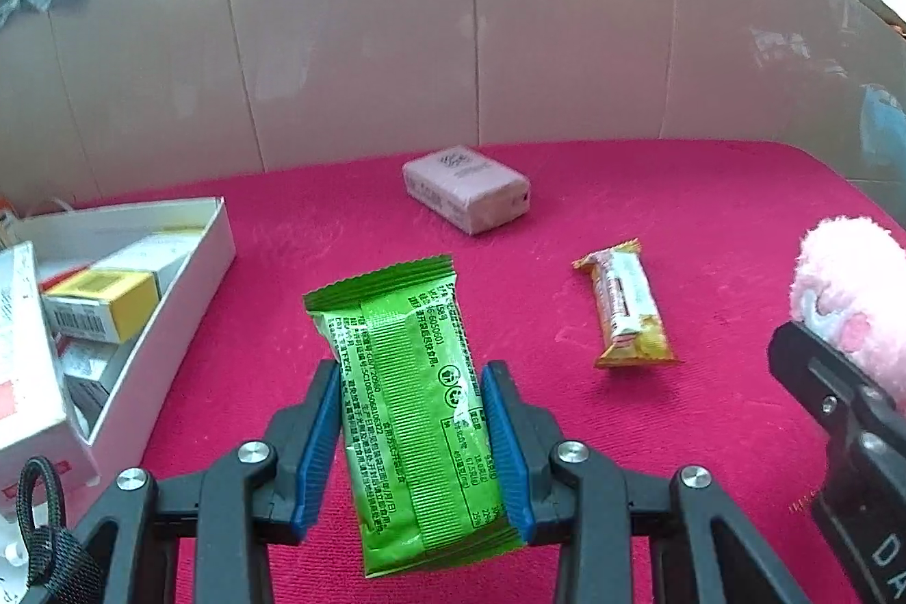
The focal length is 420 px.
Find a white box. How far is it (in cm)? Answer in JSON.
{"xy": [479, 194], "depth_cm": 23.5}
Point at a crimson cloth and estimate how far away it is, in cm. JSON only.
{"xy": [718, 218], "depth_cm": 24.3}
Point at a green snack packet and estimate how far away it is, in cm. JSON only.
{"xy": [425, 490], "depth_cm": 9.2}
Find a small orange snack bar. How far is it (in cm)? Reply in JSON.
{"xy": [635, 339], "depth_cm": 15.3}
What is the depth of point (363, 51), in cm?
30.2
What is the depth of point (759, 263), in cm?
20.3
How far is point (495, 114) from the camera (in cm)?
34.0
